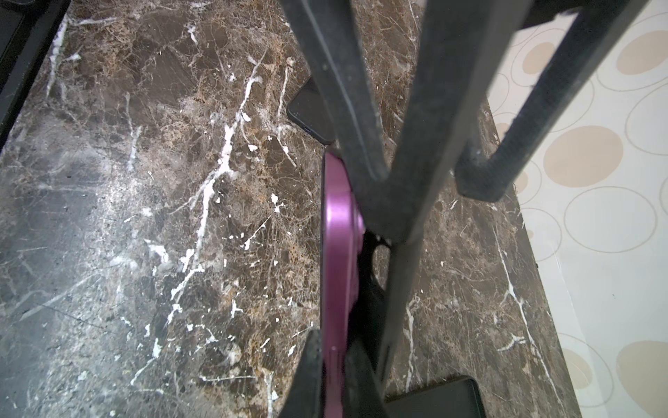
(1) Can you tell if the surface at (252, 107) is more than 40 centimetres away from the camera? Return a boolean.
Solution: false
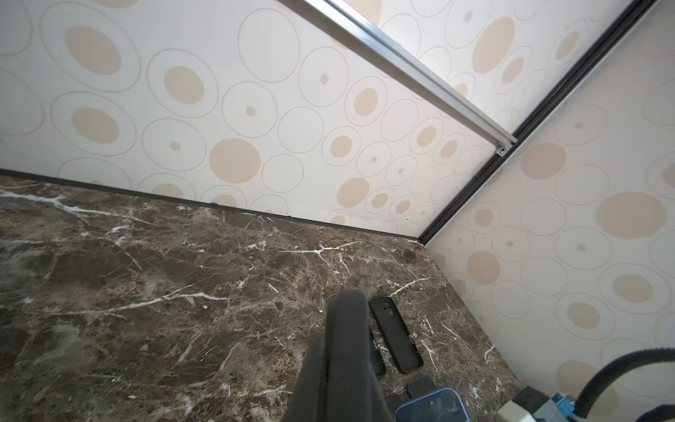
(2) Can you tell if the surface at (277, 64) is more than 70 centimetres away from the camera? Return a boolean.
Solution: false
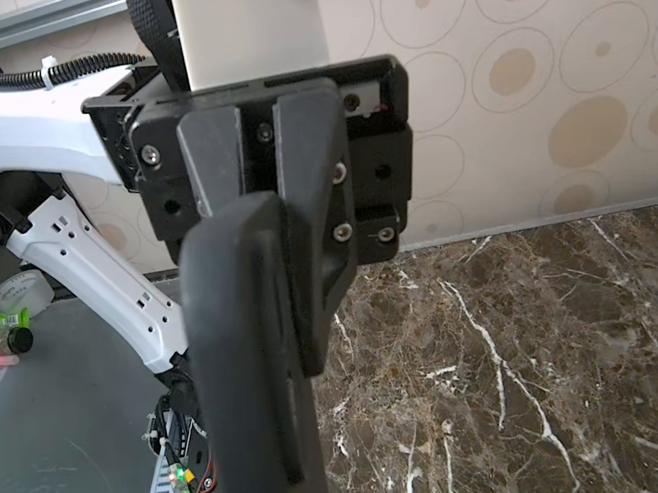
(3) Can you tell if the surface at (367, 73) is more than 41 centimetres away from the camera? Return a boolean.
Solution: false
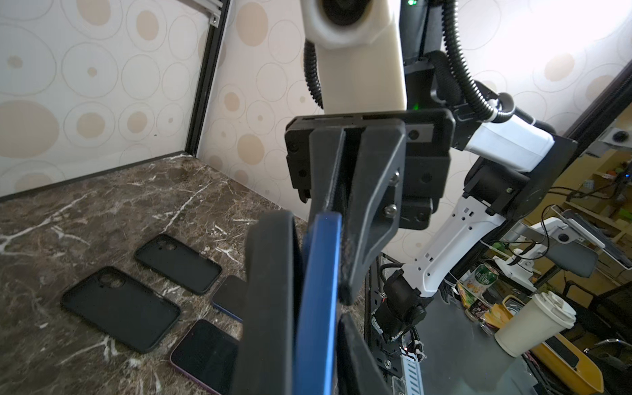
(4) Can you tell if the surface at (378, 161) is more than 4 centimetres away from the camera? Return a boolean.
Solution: true
